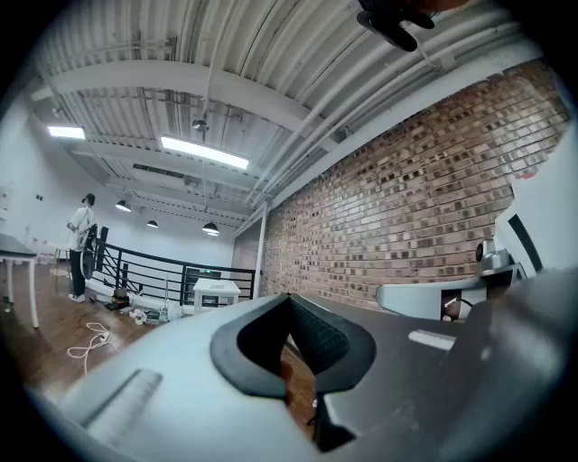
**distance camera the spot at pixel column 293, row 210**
2.2 meters

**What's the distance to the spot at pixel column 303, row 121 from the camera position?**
1.2 meters

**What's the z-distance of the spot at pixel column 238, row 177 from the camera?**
2.8 meters

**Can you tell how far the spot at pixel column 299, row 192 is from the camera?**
2.2 meters

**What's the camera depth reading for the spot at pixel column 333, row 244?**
1.3 meters

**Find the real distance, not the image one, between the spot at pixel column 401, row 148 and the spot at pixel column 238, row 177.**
2.8 meters

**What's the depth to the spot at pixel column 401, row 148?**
0.8 meters

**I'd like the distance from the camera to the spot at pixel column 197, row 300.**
1.3 meters

